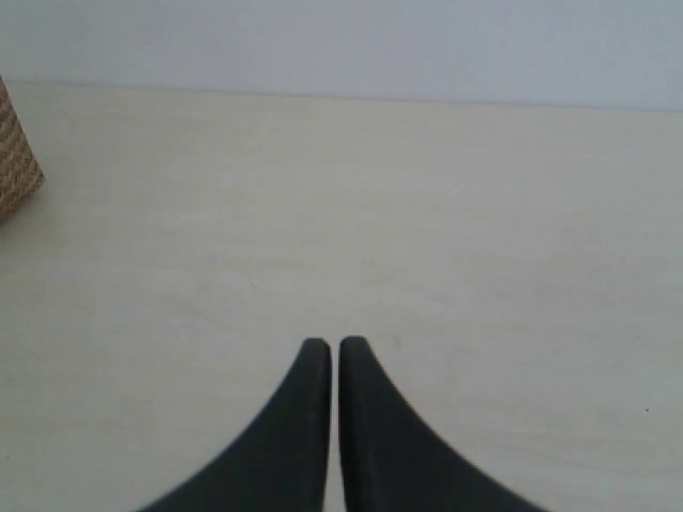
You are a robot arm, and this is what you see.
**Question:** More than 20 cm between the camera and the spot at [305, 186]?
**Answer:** Yep.

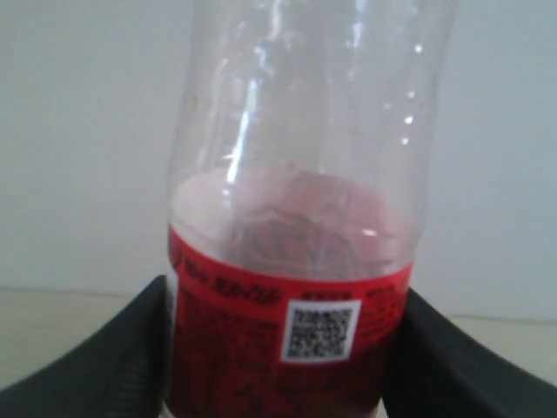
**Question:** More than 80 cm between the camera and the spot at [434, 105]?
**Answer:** Nope.

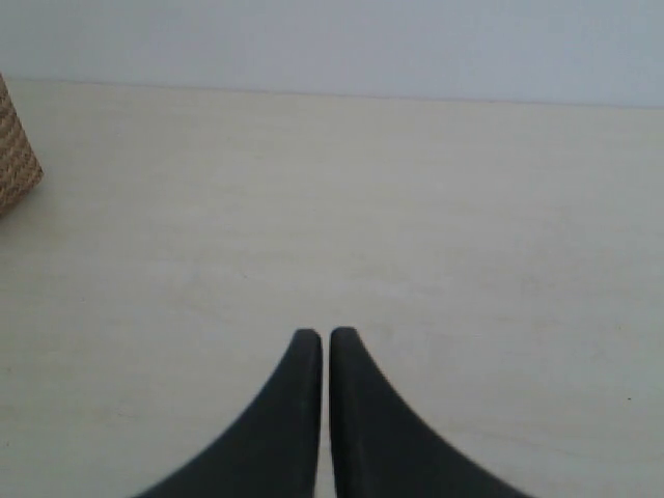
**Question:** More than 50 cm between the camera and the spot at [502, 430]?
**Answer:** Nope.

